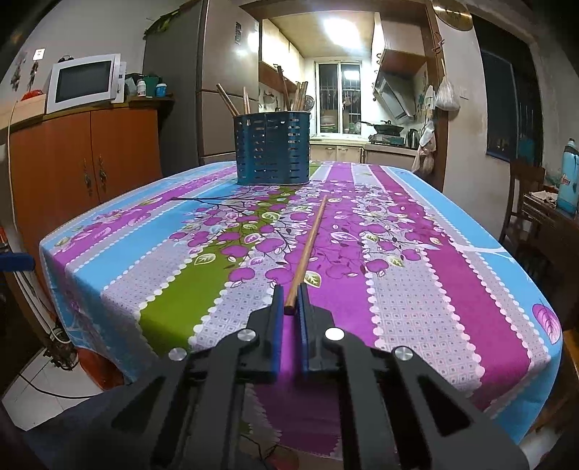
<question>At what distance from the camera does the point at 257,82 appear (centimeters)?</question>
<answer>Roughly 123.4 cm</answer>
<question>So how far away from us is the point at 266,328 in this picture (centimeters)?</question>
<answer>Roughly 8.6 cm</answer>
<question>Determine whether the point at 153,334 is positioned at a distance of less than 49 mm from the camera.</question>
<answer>Nope</answer>
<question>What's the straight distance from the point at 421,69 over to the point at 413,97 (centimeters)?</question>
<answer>Roughly 40.5 cm</answer>
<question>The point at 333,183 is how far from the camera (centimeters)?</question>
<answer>Roughly 42.0 cm</answer>
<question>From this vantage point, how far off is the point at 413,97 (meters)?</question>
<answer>Roughly 1.699 m</answer>
